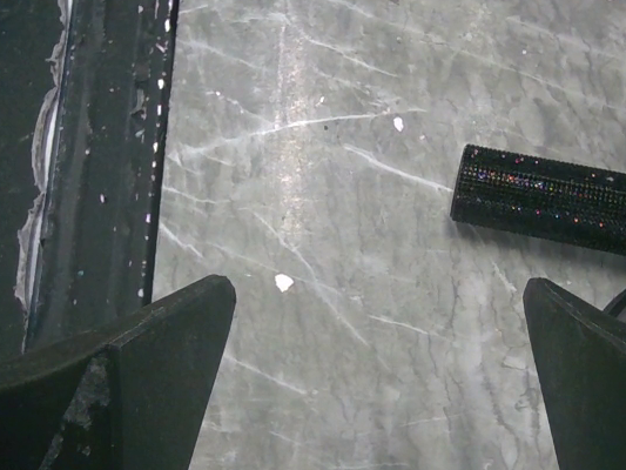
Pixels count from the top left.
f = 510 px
depth at the spot at pixel (x=59, y=28) (mm):
330
pixel of the black rail:
(x=98, y=147)
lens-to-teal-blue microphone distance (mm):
Not in frame
